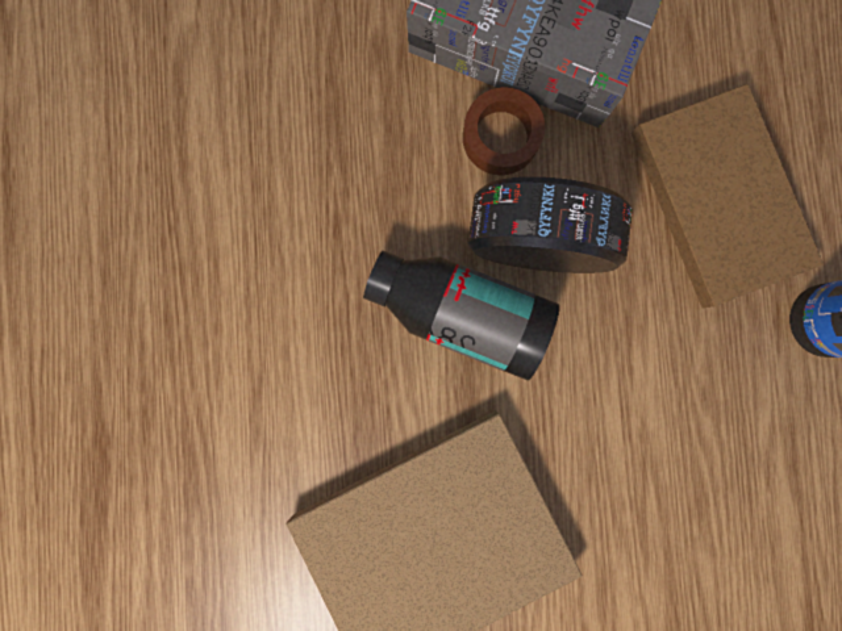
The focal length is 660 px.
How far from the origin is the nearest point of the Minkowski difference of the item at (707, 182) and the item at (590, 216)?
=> Roughly 0.039 metres.
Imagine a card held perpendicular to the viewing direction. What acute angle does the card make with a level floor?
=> Roughly 3°.
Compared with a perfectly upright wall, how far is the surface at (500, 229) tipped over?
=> Roughly 47°.
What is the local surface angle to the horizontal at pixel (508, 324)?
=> Roughly 1°.
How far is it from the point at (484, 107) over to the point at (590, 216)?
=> Roughly 0.111 metres.
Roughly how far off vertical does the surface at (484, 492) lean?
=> Roughly 90°.
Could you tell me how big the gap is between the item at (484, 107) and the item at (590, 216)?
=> Roughly 0.020 metres.
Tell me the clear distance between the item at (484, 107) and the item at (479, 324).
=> Roughly 0.062 metres.
